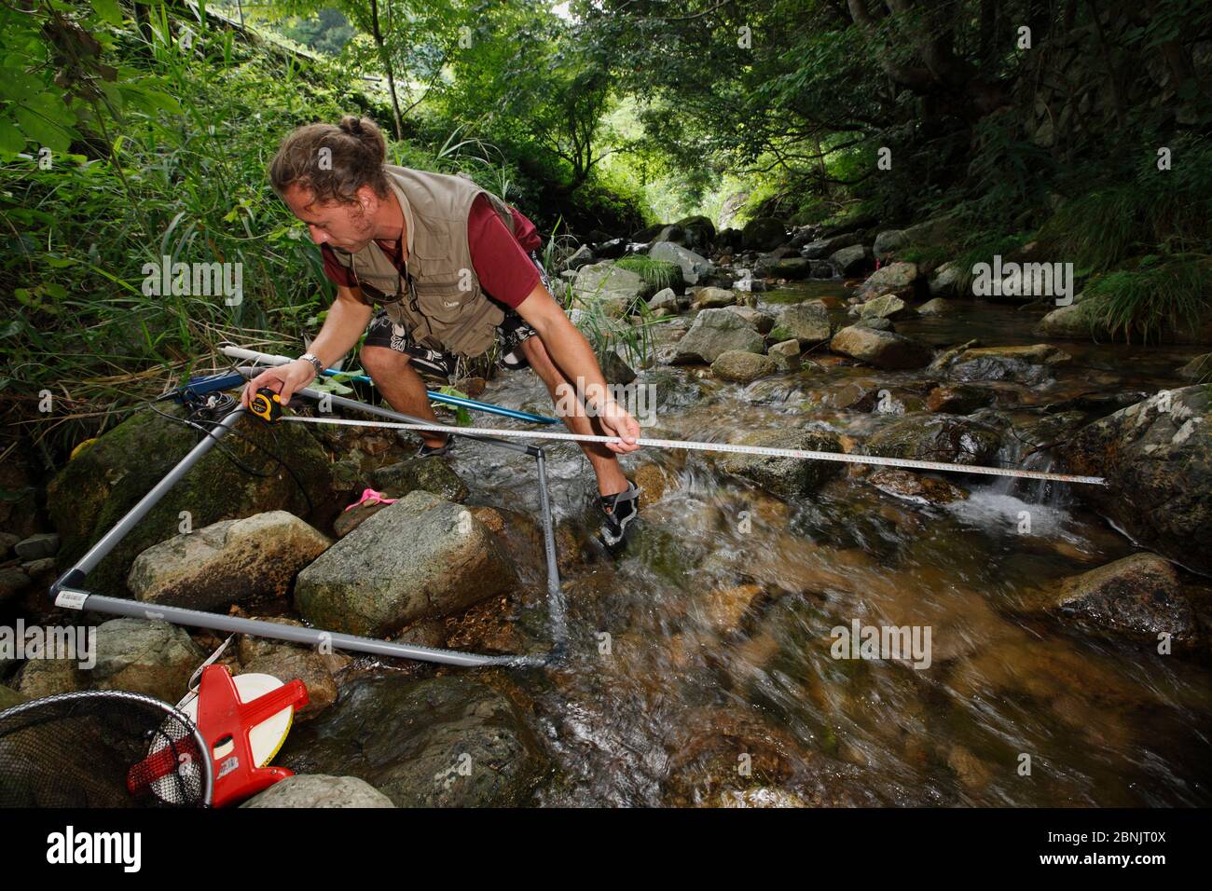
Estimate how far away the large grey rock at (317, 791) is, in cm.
131.4
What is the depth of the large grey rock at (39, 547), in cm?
256.8
